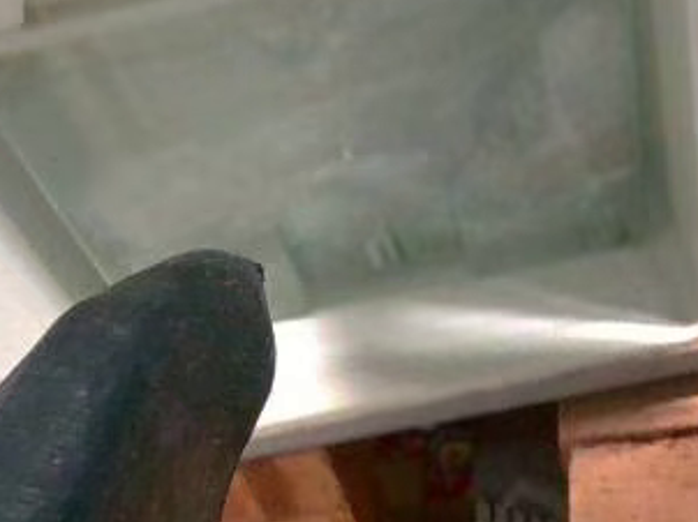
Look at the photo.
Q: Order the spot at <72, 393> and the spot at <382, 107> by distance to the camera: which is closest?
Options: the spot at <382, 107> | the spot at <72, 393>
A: the spot at <72, 393>
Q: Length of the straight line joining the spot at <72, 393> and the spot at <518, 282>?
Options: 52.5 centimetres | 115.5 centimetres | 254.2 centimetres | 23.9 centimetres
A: 52.5 centimetres
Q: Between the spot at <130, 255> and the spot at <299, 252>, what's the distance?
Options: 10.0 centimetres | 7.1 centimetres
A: 10.0 centimetres
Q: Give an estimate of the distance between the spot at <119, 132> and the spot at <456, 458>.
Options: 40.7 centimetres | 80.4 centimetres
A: 40.7 centimetres
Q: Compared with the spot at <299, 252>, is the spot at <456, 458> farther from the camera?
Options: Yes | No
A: Yes
